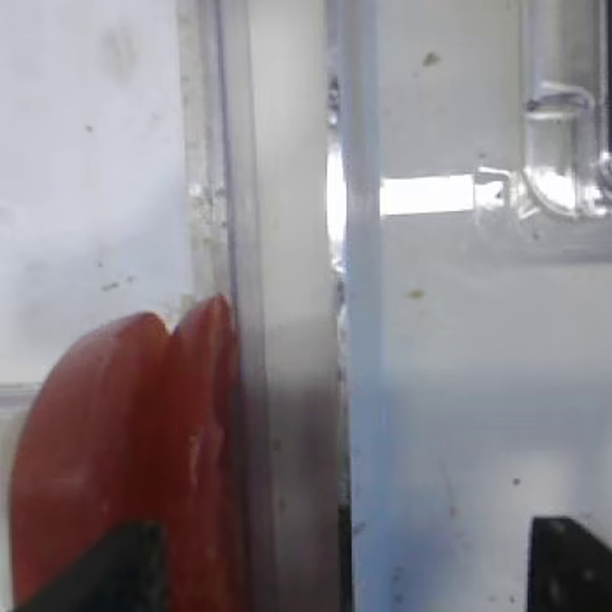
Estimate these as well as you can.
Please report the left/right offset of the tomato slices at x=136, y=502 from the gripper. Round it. Left 3cm.
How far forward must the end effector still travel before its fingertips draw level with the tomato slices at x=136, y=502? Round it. Approximately 2cm.
